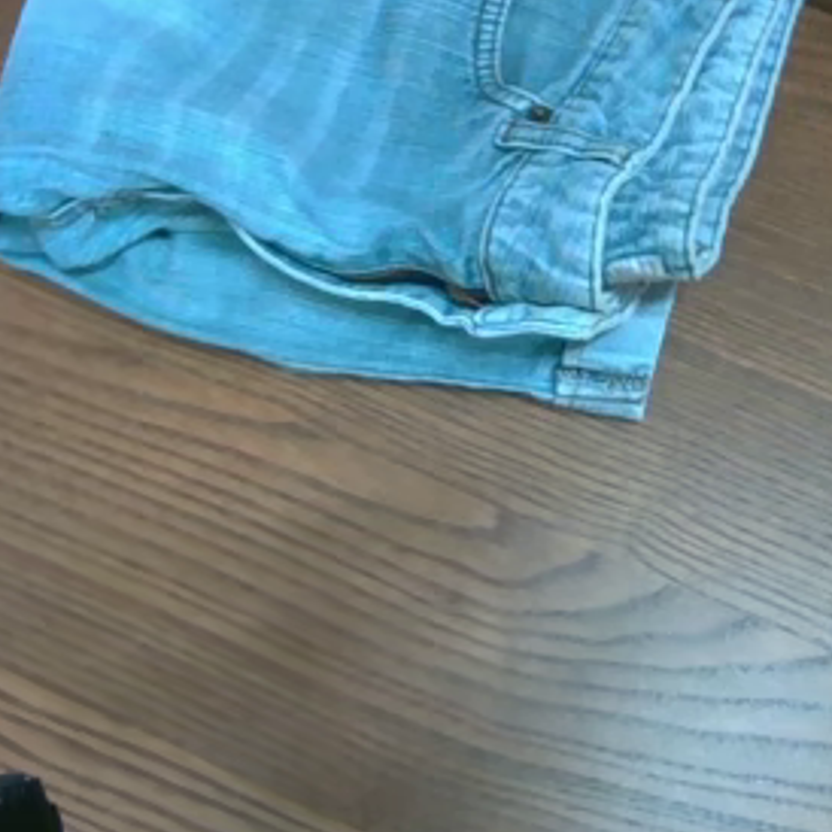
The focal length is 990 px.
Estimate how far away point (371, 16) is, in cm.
36.1
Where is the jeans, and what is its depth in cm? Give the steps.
Location: (365, 150)
Endpoints: (5, 73), (741, 181)
Size in pixels = √((741 - 5)² + (181 - 73)²) = 744 px
True size ≈ 25.5 cm
Distance = focal length × true size / size in pixels = 990 × 25.5 / 744 = 33.9 cm
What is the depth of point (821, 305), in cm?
39.1
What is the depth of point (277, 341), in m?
0.36
